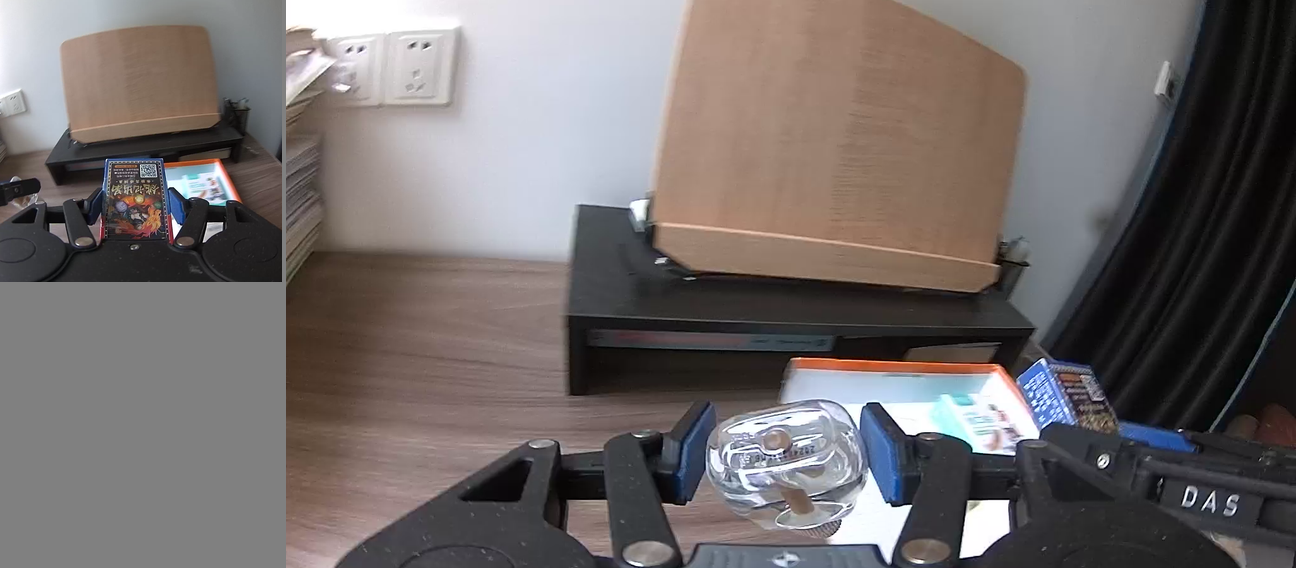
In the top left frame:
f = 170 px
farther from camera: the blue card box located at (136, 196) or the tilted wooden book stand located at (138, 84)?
tilted wooden book stand
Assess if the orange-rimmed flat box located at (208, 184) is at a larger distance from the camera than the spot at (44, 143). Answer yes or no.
No.
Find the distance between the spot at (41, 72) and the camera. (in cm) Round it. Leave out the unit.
47
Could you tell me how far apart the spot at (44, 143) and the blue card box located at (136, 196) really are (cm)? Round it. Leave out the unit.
58
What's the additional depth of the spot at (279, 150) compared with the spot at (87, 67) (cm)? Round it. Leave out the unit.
28
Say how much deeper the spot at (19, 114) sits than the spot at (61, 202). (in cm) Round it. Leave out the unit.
16
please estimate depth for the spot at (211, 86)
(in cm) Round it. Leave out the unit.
40
